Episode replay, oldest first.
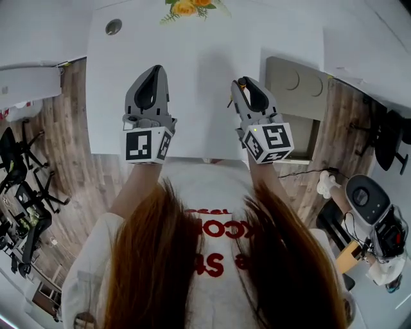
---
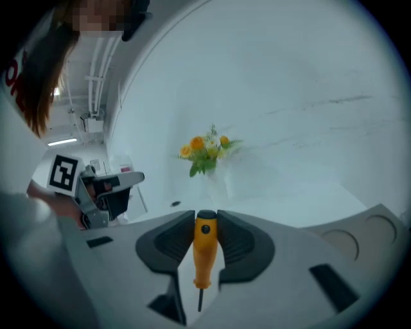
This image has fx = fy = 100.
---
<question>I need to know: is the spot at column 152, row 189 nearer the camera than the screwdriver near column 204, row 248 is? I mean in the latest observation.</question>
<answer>No</answer>
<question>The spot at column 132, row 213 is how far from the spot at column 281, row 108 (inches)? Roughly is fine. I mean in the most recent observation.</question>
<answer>56 inches</answer>
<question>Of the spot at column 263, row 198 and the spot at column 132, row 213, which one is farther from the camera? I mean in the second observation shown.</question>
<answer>The spot at column 132, row 213</answer>
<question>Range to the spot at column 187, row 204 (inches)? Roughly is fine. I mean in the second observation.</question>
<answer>19 inches</answer>
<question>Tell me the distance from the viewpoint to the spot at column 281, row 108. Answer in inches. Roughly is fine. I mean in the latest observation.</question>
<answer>10 inches</answer>
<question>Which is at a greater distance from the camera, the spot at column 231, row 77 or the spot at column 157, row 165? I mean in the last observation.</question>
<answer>The spot at column 157, row 165</answer>
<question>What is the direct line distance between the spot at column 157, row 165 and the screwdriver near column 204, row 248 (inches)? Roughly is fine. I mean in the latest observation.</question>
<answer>26 inches</answer>
